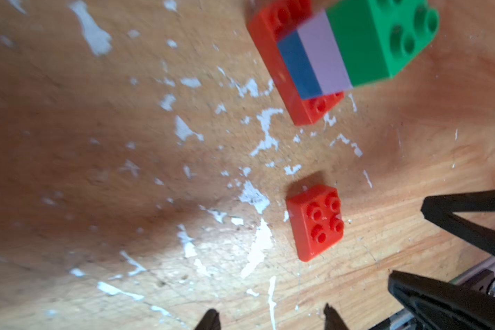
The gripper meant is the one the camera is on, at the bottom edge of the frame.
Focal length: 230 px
**Question:** How far should you strafe to line up with the green studded brick located at [383, 21], in inches?
**Answer:** right: 1.6

**Question:** Move the end effector until it points at the blue brick located at [290, 47] — how far in each direction, sideways and vertical, in inches?
**Answer:** right: 0.5; up: 3.7

**Question:** which direction should the robot hand go, and how much, to face the lilac brick located at [316, 34] straight on
Give it in inches.
**Answer:** right: 0.8; up: 3.8

**Question:** Looking down the gripper's axis, how far ahead of the tips is the green studded brick located at [383, 21], in inches? Number only.
**Answer:** 1.4

**Question:** by how far is the green studded brick located at [383, 21] above or below the gripper axis in the wrist cam image
Give it in inches.
**Answer:** up: 3.9

